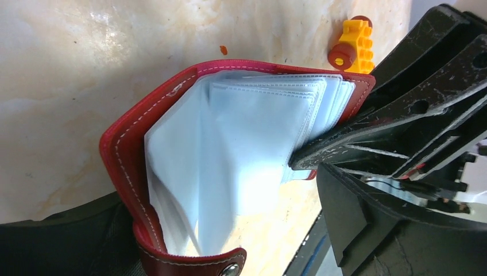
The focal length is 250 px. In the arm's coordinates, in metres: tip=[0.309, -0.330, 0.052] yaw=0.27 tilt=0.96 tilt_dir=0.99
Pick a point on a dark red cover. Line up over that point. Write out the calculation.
Dark red cover: at (122, 138)
Where the gripper would land: (247, 170)
Gap right in the image ≈ -0.071 m
Gap up in the image ≈ 0.037 m
Image right, in the arm's axes = (cos(yaw), sin(yaw)) = (cos(0.27), sin(0.27)) = (0.964, 0.267)
Image up, in the arm's axes = (-sin(yaw), cos(yaw)) = (-0.267, 0.964)
Move = gap right * image right + gap up * image up = -0.071 * (0.964, 0.267) + 0.037 * (-0.267, 0.964) = (-0.078, 0.017) m
Goal = tip + move = (0.309, -0.330) + (-0.078, 0.017) = (0.231, -0.313) m
Length of the move = sqrt((-0.078)^2 + 0.017^2) = 0.080 m
Already lined up (within 0.02 m)? 0.080 >= 0.02, so no
